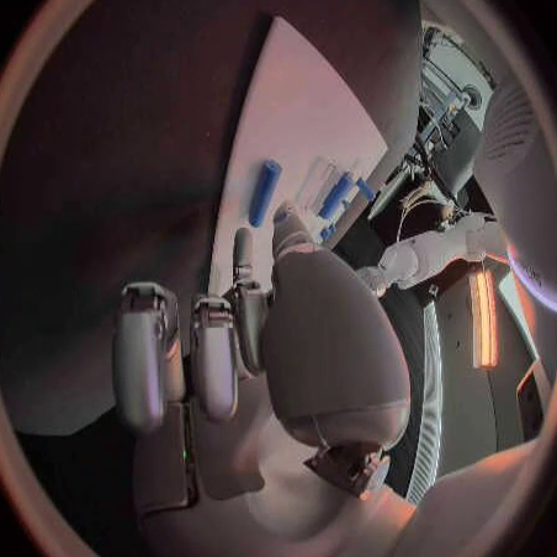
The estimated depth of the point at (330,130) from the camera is 13 cm.
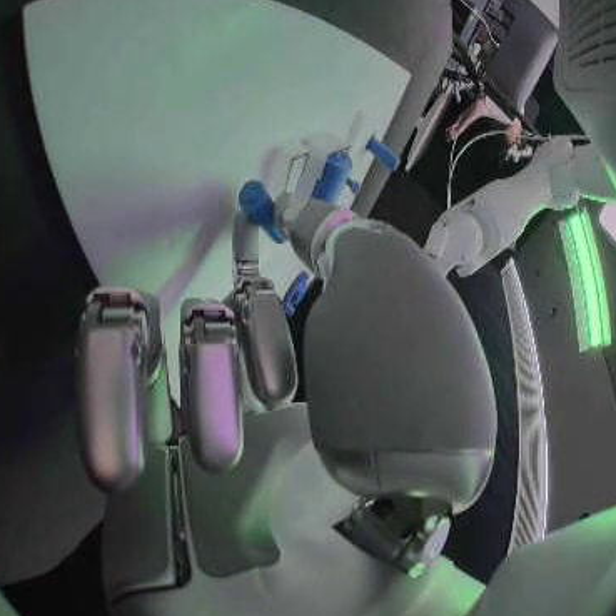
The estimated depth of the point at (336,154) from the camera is 15 cm.
